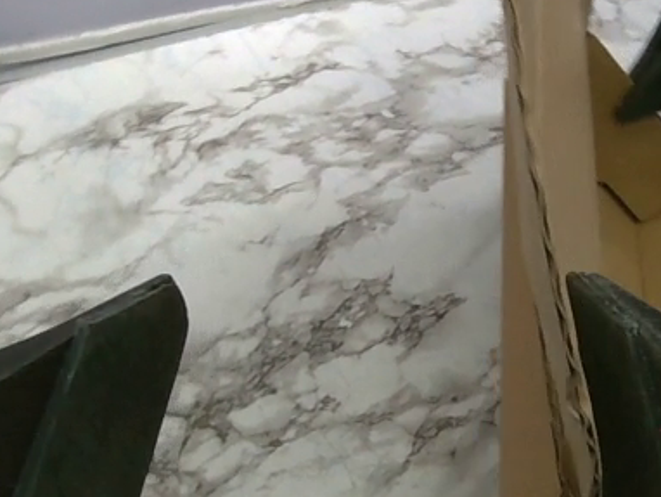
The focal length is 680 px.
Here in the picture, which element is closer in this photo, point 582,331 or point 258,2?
point 582,331

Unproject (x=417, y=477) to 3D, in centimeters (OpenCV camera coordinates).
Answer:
(5.5, 14.2, 42.8)

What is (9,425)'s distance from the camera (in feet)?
0.287

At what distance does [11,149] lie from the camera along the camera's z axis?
528 mm

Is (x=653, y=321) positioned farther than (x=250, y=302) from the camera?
No

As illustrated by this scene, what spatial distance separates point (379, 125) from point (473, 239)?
0.133 meters

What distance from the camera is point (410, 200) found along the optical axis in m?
0.541

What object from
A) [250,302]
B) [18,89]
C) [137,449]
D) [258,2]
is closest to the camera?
[137,449]

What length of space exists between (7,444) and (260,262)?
41.1 centimetres

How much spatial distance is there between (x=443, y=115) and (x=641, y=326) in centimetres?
51.2

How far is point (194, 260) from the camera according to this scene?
494 mm

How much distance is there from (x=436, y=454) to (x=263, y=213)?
0.701 ft

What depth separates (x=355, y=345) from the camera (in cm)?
47.1

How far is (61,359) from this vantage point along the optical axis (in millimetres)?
102

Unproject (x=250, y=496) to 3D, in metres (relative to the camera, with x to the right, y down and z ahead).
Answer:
(-0.046, 0.145, 0.415)

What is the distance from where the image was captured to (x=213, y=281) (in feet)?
1.596

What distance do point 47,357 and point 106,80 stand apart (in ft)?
1.703

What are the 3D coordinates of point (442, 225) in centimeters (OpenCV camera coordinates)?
(8.9, -1.8, 53.0)

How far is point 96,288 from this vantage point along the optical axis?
475 millimetres

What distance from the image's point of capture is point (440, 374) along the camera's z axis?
46.5 cm

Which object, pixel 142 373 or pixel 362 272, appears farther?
pixel 362 272

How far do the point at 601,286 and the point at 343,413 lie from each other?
0.336 meters

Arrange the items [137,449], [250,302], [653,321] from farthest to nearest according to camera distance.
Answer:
1. [250,302]
2. [137,449]
3. [653,321]
